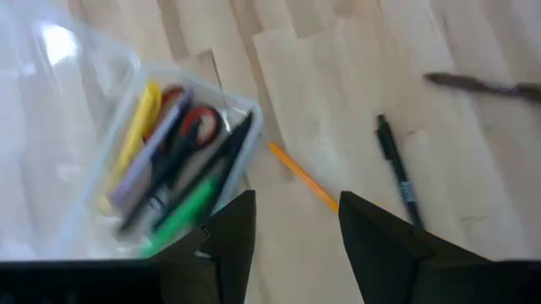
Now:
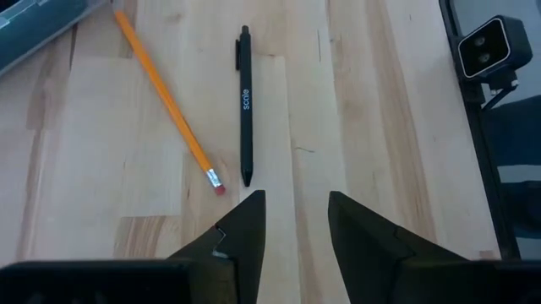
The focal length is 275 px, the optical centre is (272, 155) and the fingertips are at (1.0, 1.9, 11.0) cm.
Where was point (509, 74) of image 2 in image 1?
out of view
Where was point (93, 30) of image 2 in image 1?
[255, 164]
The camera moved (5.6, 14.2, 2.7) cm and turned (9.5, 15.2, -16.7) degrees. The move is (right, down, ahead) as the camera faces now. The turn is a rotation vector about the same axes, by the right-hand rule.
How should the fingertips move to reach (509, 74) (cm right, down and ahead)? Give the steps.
Same point in image 1: out of view, so can't triangulate
Estimated depth: about 25.1 cm
Right of the camera: about 21.9 cm
Down from the camera: about -7.5 cm
From the fingertips = (right, down, depth) - fingertips = (21.9, -7.5, 25.1) - (1.0, 1.9, 11.0) = (20.9, -9.4, 14.1) cm
Would closing now pinch that exact spot? no
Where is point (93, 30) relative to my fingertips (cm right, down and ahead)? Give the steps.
Same point in image 1: (255, 164)
Lens distortion: small
With the camera's turn undone = (255, 164) rotated by (-9.5, -15.2, 16.7) degrees = (170, 195)
Disparity in y = 195 - 30 = 165 px
Pixels from centre = 195 - 155 = 40 px
Depth = (focal length * move down - pixels from centre * move ahead) / disparity = (275 * 14.2 - 40 * 2.7) / 165 = (3905 - 108) / 165 = 3797 / 165 = 23.0 cm
Right of the camera: about -15.3 cm
Down from the camera: about -10.6 cm
From the fingertips = (right, down, depth) - fingertips = (-15.3, -10.6, 23.0) - (1.0, 1.9, 11.0) = (-16.3, -12.5, 12.0) cm
Would closing now pinch that exact spot? no
